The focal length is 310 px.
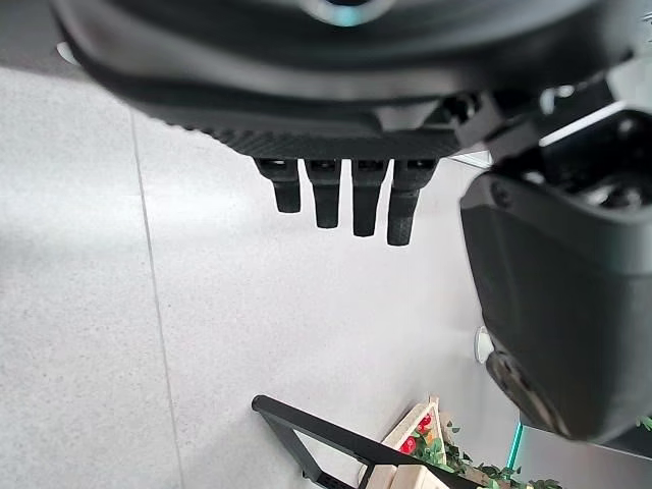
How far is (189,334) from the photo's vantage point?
0.56 meters

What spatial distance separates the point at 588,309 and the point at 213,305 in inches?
24.41

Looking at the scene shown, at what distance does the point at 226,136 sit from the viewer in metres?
0.07

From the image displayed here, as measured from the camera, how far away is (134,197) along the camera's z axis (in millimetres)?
494

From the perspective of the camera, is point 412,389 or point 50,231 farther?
point 412,389

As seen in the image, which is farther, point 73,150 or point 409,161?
point 73,150

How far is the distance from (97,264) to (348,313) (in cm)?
65.6

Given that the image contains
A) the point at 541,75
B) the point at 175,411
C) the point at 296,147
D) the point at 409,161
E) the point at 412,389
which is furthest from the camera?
the point at 412,389

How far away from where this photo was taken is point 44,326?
0.41 metres

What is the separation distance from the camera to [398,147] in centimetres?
7.0

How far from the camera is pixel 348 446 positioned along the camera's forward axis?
0.50 meters

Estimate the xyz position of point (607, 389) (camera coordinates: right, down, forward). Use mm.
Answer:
(56, 29, 65)

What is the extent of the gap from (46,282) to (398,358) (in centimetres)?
106.9

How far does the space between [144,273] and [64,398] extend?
19.6cm

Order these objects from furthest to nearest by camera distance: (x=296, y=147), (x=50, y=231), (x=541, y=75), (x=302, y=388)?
1. (x=302, y=388)
2. (x=50, y=231)
3. (x=296, y=147)
4. (x=541, y=75)

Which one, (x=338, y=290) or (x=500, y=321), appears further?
(x=338, y=290)

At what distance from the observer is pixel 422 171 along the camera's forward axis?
0.10 metres

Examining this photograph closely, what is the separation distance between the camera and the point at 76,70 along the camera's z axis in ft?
1.42

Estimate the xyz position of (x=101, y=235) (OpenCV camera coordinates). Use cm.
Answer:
(-35.8, -2.8, 45.9)

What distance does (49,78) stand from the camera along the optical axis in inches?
16.10

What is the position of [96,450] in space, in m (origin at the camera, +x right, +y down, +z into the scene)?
(-0.360, 0.287, 0.446)

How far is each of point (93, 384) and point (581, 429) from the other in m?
0.58

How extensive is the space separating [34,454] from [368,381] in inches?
32.61
